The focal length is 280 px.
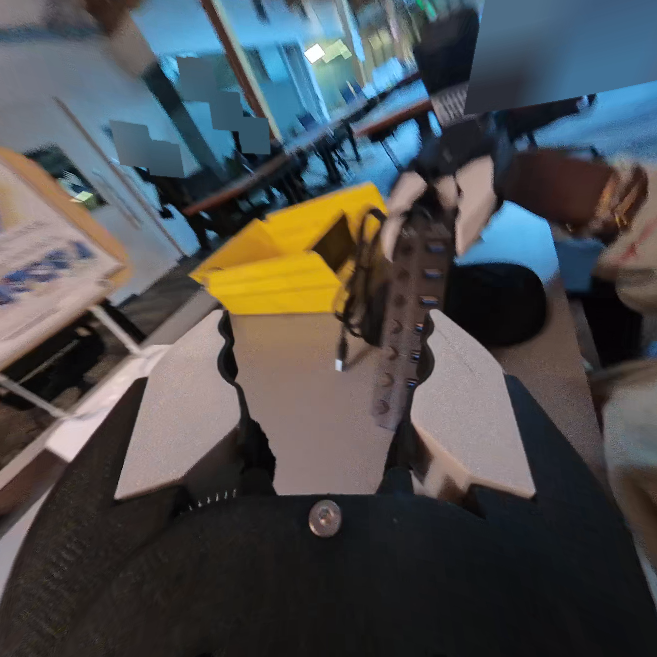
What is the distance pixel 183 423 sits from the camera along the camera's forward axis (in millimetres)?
71

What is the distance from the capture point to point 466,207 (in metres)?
0.221

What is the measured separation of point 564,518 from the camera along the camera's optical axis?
52mm

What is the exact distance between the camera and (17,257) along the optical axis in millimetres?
378

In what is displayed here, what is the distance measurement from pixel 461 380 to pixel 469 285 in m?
0.246

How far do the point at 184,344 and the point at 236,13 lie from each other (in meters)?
7.540

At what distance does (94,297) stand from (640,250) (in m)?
0.654

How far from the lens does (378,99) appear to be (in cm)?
434.7

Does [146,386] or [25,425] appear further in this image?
[25,425]

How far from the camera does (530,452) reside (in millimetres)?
64

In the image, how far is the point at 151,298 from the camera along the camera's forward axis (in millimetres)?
3765

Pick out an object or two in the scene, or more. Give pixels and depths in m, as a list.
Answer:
- yellow bin [284,270]: 0.369 m
- hub [416,302]: 0.218 m
- silver-tipped plug [339,361]: 0.304 m
- cardboard box [35,231]: 0.396 m

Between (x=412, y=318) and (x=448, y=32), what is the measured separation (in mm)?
207

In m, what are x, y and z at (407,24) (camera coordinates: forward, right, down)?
(4.407, 1.266, -4.866)

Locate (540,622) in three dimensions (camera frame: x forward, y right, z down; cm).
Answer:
(3.8, 2.9, 4.1)

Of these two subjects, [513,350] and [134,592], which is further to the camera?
[513,350]

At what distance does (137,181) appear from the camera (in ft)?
14.231

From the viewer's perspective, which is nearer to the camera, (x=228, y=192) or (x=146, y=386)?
(x=146, y=386)
